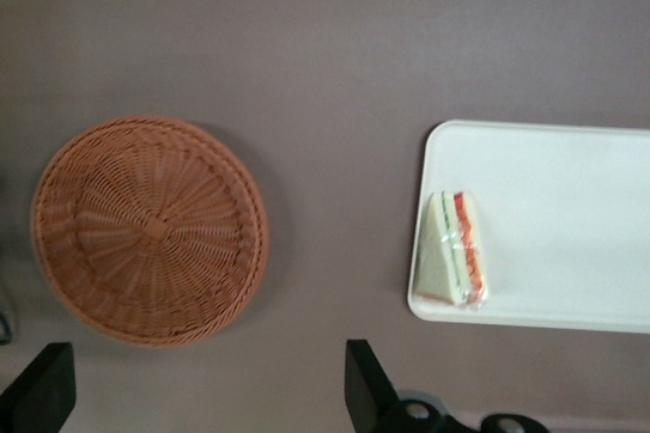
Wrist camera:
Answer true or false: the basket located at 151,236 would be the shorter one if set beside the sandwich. False.
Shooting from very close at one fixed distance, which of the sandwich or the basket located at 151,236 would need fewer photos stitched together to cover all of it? The sandwich.
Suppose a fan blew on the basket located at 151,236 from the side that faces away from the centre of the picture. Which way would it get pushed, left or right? Right.
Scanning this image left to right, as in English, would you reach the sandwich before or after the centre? After.
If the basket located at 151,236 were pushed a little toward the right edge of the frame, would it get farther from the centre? No.
